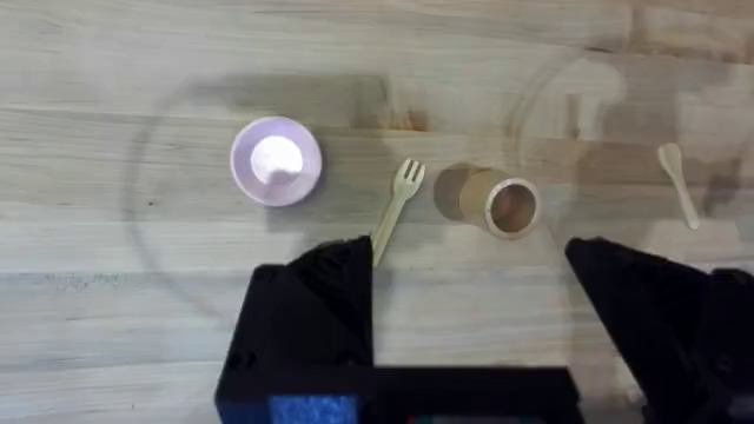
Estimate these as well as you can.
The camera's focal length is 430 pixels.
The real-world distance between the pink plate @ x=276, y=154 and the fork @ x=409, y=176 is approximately 5.0 inches.
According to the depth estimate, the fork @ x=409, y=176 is 16.5 inches from the camera.
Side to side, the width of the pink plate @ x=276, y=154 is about 3.1 inches.
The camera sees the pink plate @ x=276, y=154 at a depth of 15.2 inches.
